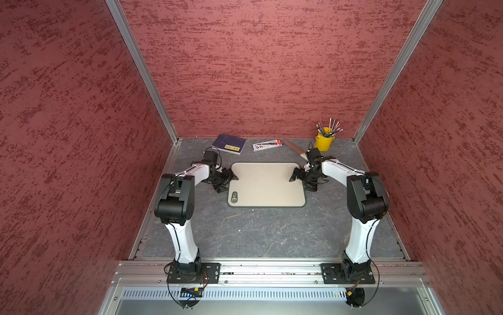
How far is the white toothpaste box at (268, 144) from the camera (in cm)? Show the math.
True size ≈ 20.5 cm
Opposite edges: (252, 148), (283, 141)
Apparent size = sqrt((283 - 252)^2 + (148 - 141)^2) = 32 px
Focal length ≈ 190 px
Distance from the camera = focal length * true size / apparent size = 190 * 20.5 / 32 = 121.7 cm
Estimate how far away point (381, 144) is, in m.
1.03
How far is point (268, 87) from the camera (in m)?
0.99
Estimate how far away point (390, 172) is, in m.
0.96
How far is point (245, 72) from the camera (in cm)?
92.2
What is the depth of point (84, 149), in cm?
61.4
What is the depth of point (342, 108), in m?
1.09
